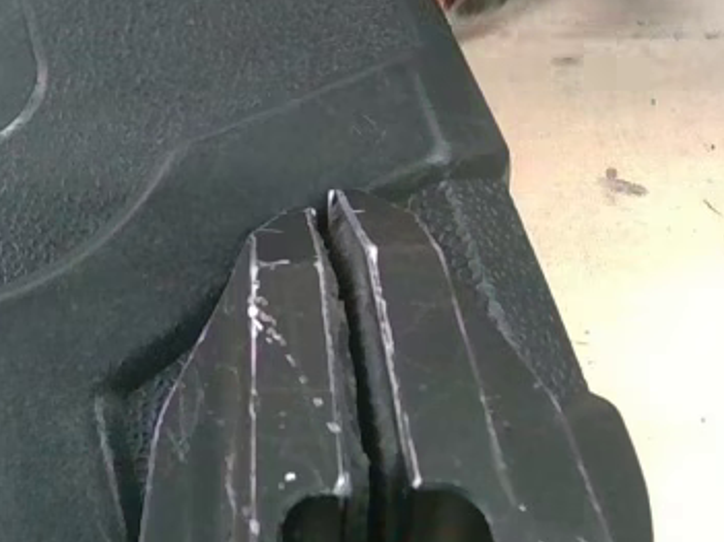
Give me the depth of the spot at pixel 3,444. Approximately 8.4 centimeters
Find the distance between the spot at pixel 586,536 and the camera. Approximately 5.7 centimeters
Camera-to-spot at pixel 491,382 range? Approximately 6.5 centimeters
